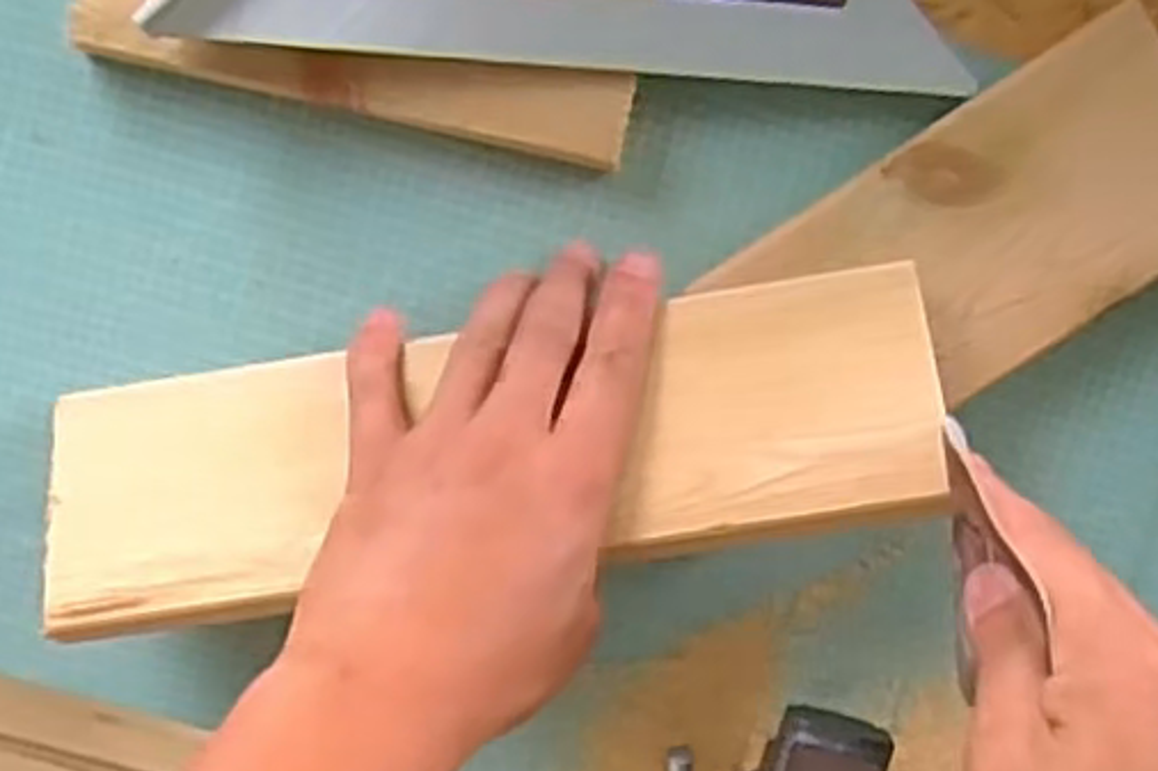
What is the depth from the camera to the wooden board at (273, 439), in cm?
44.0
